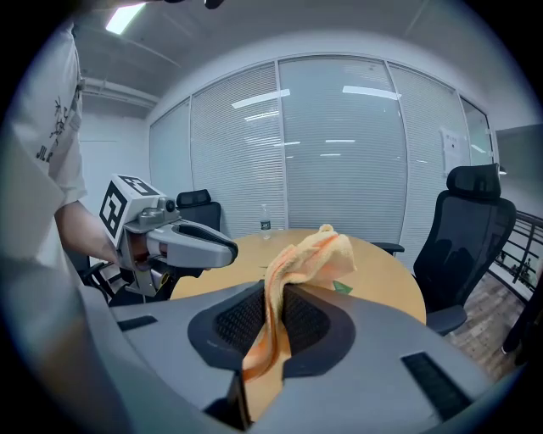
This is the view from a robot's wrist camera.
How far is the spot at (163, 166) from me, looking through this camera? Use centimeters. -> 145.2 cm
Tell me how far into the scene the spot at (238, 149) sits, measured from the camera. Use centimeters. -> 112.7 cm
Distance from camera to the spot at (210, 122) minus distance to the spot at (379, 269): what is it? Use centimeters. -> 70.0 cm
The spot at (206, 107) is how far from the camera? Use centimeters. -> 110.5 cm
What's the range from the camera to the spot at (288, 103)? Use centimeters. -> 92.0 cm
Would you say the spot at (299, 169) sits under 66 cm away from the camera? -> no
